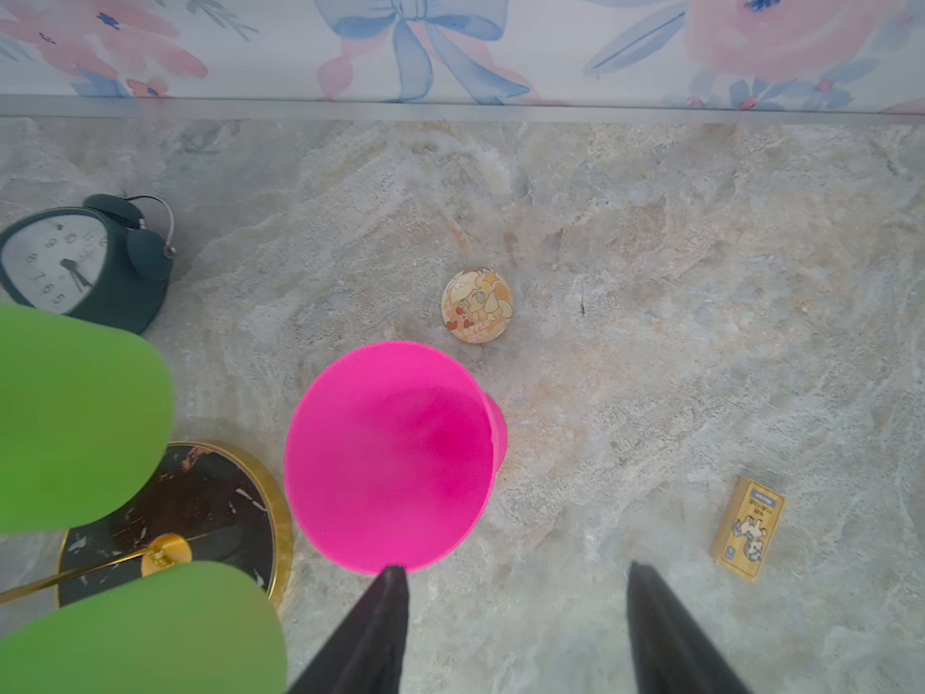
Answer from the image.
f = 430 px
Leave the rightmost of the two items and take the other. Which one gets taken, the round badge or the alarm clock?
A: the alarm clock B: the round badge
A
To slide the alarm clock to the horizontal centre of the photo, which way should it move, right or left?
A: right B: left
A
